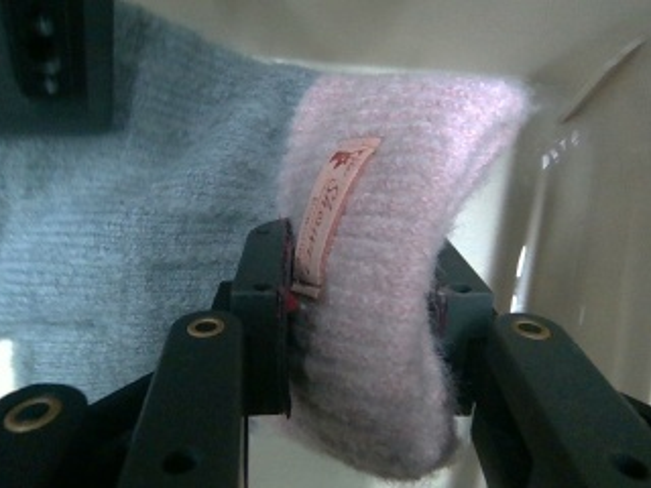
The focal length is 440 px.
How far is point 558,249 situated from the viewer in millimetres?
148

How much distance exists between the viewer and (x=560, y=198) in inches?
5.92

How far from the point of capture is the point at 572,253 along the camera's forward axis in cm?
14.8

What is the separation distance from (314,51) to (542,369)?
148mm

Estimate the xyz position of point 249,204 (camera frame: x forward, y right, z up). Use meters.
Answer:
(0.108, -0.019, 0.010)

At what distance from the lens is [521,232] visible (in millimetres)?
151

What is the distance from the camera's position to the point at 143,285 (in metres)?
0.099

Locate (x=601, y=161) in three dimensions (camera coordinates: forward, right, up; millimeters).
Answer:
(149, 90, 27)

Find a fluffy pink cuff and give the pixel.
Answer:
[399,184]

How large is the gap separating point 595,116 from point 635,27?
0.033 metres

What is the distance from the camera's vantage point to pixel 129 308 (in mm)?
98

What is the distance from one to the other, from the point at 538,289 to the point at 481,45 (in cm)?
8.8

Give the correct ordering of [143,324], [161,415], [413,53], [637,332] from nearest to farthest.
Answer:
1. [161,415]
2. [143,324]
3. [637,332]
4. [413,53]

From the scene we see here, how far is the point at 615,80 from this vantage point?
5.96 inches

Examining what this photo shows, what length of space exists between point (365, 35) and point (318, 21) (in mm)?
20

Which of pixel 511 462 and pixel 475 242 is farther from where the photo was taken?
pixel 475 242

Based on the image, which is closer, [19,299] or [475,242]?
[19,299]

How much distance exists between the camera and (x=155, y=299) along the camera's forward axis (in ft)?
0.323
